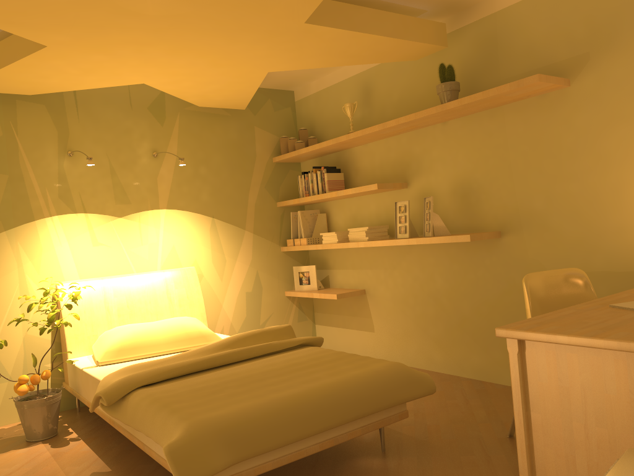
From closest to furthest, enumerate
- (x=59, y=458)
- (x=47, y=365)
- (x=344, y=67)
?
1. (x=59, y=458)
2. (x=47, y=365)
3. (x=344, y=67)

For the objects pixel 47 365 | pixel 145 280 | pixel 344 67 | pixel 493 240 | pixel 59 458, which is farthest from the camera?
pixel 344 67

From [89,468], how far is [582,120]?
10.3 ft

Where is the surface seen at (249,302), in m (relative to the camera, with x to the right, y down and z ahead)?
(-0.58, 0.55, 4.70)

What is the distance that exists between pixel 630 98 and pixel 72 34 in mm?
2796

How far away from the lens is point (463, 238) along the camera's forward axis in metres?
3.28

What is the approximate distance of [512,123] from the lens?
3289 mm

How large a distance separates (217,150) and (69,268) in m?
1.49

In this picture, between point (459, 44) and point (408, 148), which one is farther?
point (408, 148)

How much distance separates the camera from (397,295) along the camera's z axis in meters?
4.19

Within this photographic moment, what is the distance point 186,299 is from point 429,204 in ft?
6.45

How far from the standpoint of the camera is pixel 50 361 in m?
3.78

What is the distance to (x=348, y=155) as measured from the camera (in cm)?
453

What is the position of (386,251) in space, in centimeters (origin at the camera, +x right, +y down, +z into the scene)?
(54, 11, 426)

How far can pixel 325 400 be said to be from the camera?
224 cm

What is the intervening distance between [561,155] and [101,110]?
3.16 meters

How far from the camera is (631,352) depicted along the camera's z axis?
4.56ft

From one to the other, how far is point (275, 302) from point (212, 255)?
736 mm

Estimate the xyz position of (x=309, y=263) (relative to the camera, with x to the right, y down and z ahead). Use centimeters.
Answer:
(-7, 24, 510)

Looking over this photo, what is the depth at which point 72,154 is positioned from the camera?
3.92 metres

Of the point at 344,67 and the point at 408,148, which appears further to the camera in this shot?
the point at 344,67

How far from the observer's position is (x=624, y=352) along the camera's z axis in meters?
1.44

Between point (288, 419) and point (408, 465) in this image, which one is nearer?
point (288, 419)
